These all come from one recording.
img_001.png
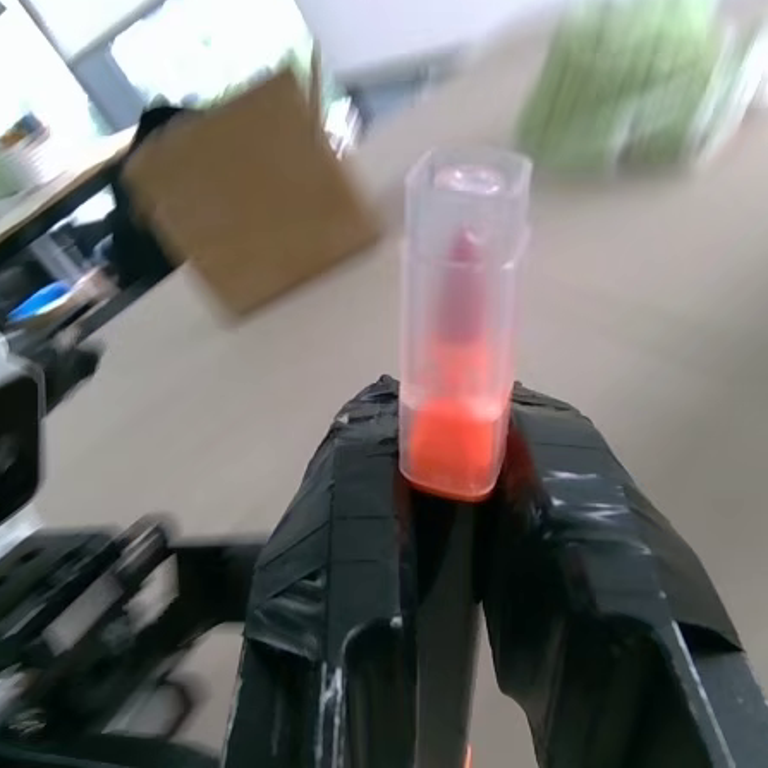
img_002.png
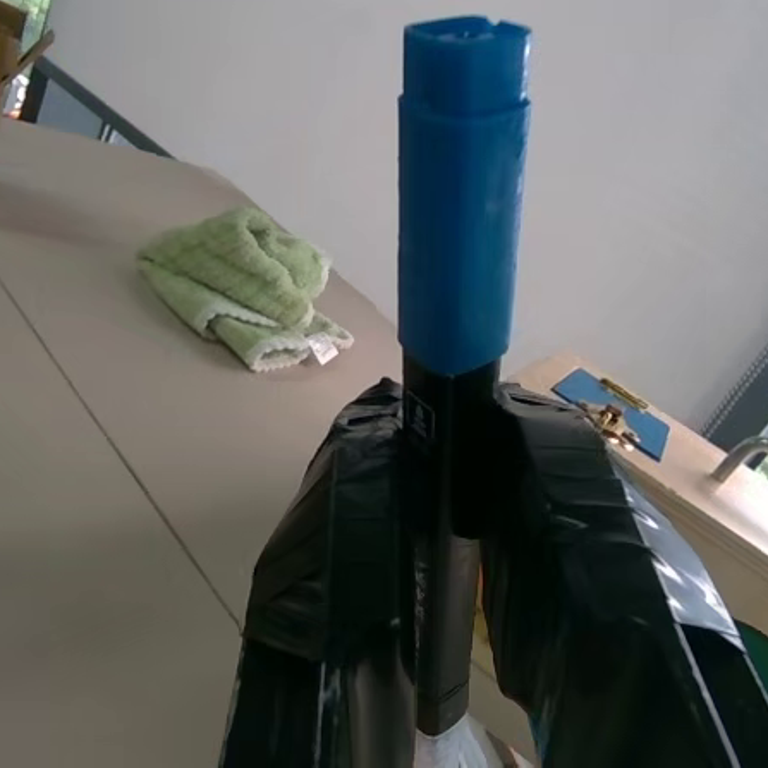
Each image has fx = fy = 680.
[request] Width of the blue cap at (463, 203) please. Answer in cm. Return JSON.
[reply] {"estimate_cm": 1.3}
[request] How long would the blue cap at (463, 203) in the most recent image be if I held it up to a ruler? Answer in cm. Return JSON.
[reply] {"estimate_cm": 3.7}
